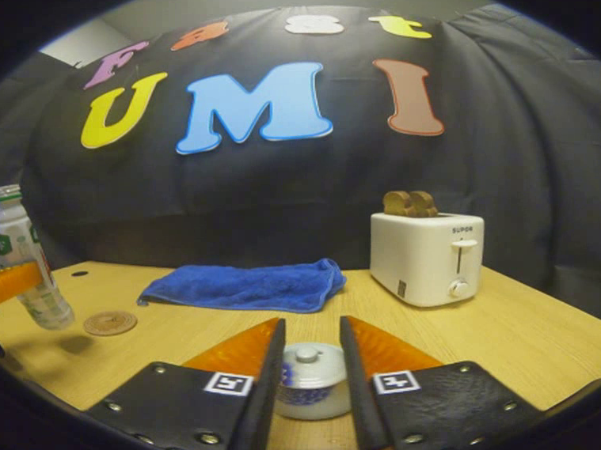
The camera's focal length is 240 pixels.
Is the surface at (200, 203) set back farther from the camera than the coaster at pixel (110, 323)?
yes
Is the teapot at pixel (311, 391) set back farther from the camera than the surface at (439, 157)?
no
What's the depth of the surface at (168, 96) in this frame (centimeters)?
roughly 49.3 centimeters
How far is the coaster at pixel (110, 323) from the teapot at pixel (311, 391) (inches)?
roughly 12.8 inches
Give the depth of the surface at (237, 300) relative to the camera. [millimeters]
roughly 359 millimeters
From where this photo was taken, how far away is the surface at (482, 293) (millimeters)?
roughly 324 millimeters
